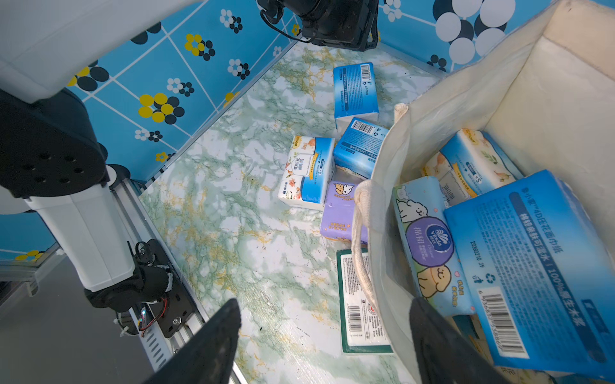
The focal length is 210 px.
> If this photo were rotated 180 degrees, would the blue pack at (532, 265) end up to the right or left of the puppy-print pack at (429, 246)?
left
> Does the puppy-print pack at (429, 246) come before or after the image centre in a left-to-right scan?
after
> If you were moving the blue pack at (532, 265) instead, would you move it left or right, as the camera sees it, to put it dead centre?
left
